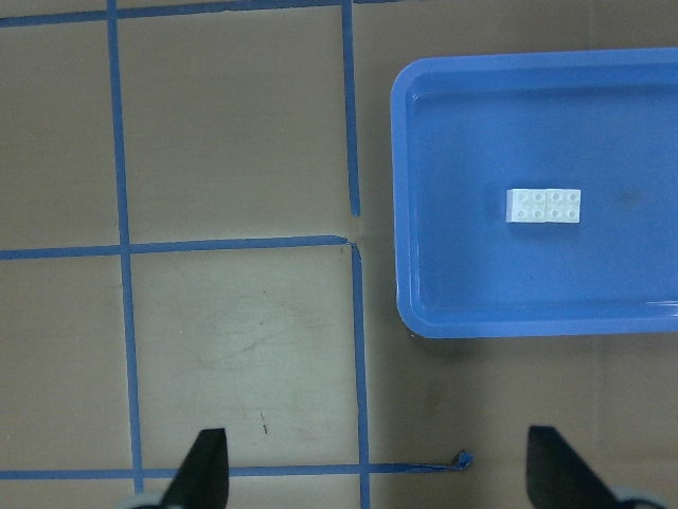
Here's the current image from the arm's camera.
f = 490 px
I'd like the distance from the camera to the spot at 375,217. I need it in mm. 501
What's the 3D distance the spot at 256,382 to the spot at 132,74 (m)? 0.344
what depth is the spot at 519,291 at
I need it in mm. 497
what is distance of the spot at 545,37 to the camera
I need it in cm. 48.7
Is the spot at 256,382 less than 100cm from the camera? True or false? true
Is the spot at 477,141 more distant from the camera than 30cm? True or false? true
